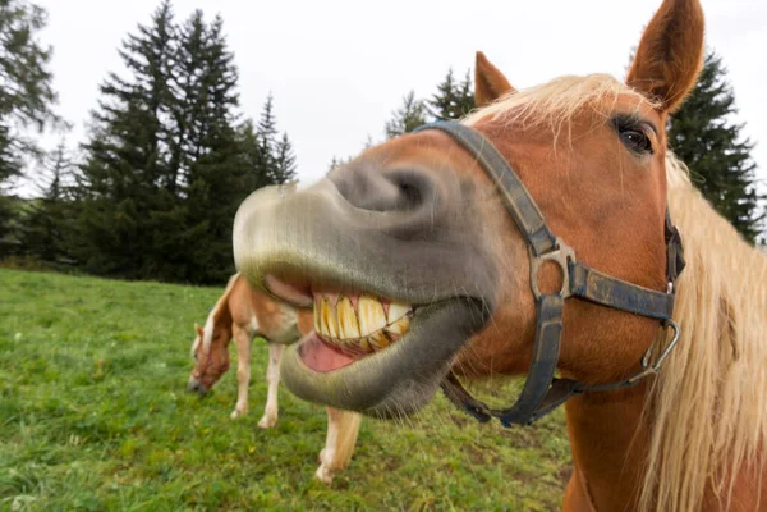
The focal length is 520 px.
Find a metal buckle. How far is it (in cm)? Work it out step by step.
Location: (662, 357)
Edges: (634, 382), (678, 324)
Size in the image = √((678 − 634)² + (382 − 324)²) = 73 px
Physical size ≈ 8.0 cm
Depth = focal length × physical size ÷ size in the image = 520 × 8.0 ÷ 73 = 57.0 cm
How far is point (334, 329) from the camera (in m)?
0.472
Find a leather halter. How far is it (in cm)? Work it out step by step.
Location: (554, 304)
Edges: (477, 132), (589, 391)
Size in the image = √((589 − 477)² + (391 − 132)²) = 282 px
Physical size ≈ 27.4 cm
Depth = focal length × physical size ÷ size in the image = 520 × 27.4 ÷ 282 = 50.5 cm
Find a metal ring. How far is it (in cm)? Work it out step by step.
Location: (560, 260)
Edges: (536, 298), (565, 243)
Size in the image = √((565 − 536)² + (298 − 243)²) = 62 px
Physical size ≈ 5.9 cm
Depth = focal length × physical size ÷ size in the image = 520 × 5.9 ÷ 62 = 49.5 cm
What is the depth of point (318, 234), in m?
0.411
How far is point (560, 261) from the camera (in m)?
0.494
